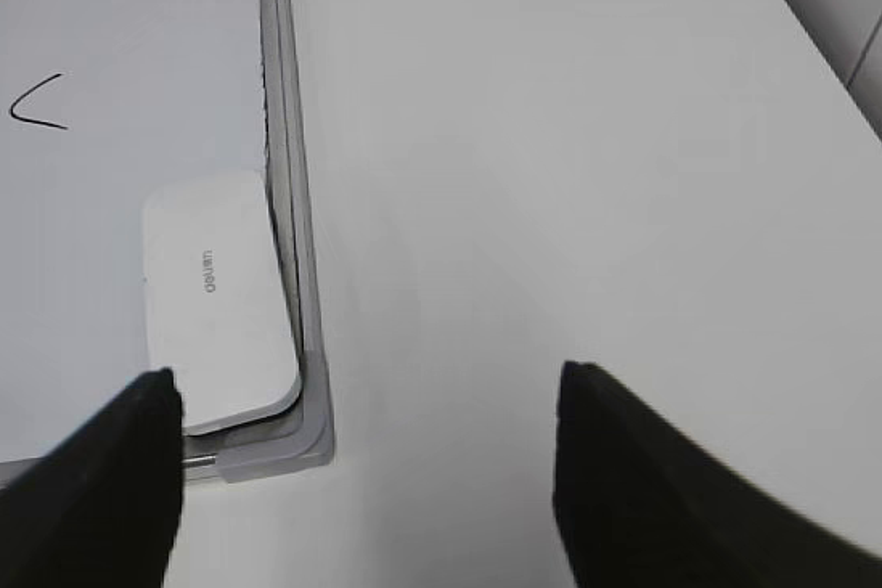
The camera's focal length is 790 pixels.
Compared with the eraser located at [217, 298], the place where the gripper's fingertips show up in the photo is lower.
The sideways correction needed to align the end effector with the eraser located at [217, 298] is 60 millimetres to the left.
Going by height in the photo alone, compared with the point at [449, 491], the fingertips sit higher.
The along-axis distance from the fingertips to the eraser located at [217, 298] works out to 202 millimetres.
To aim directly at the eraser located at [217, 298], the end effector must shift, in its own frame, down.
